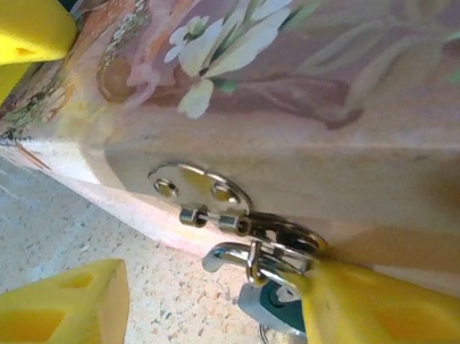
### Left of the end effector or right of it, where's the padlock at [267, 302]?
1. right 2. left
1.

